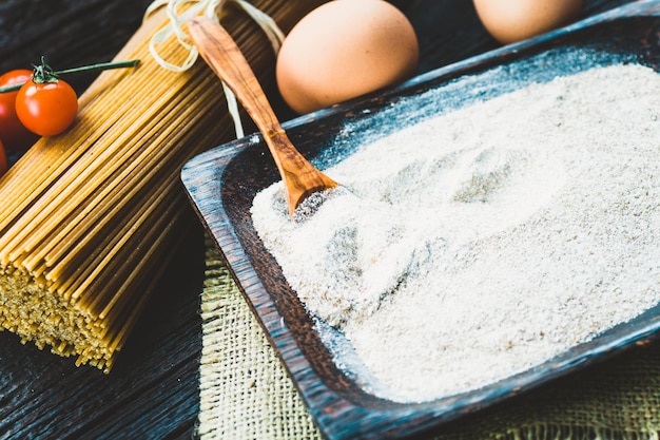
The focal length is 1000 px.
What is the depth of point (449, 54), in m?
0.50
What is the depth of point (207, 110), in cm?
42.9
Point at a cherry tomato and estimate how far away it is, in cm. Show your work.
Position in the image: (46, 107)
Endpoints: (16, 104), (77, 108)
Size in the image = sqrt((77 - 16)^2 + (108 - 104)^2) = 61 px
Physical size: about 2.5 cm
Depth = focal length * physical size / size in the image = 1000 * 2.5 / 61 = 41.0 cm
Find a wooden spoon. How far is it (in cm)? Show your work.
Position in the image: (257, 110)
Endpoints: (198, 17), (310, 194)
Size in the image = sqrt((310 - 198)^2 + (194 - 17)^2) = 209 px
Physical size: about 8.5 cm
Depth = focal length * physical size / size in the image = 1000 * 8.5 / 209 = 40.7 cm
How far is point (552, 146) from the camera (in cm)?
38.9
